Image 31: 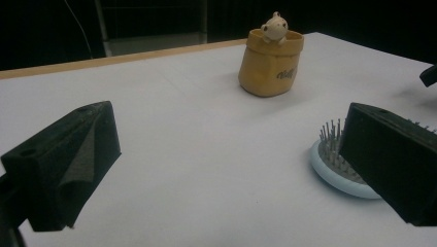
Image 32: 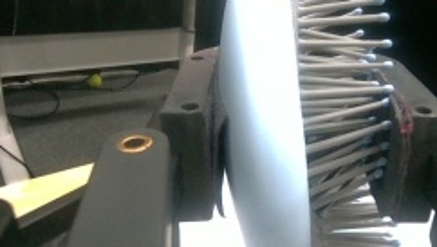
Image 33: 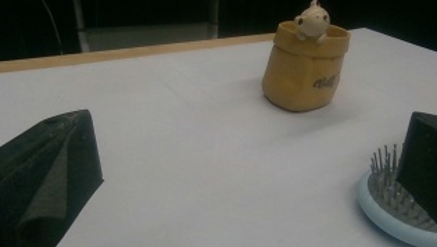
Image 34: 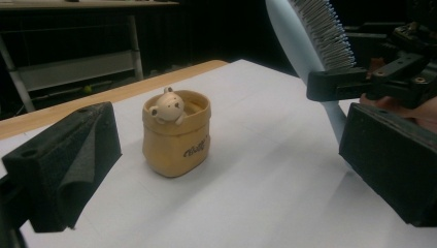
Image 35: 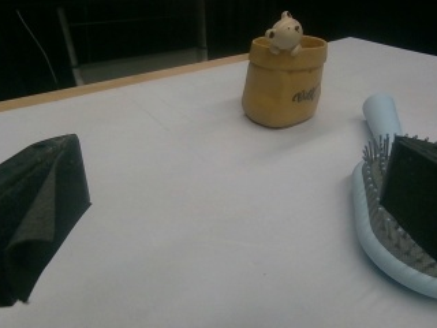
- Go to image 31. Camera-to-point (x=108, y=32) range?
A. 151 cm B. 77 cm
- A
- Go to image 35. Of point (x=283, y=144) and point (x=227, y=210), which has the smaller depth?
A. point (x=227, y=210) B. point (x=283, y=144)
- A
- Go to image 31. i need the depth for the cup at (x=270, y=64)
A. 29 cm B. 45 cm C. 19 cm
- A
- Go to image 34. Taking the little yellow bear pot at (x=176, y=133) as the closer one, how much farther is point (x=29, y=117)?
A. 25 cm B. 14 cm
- B
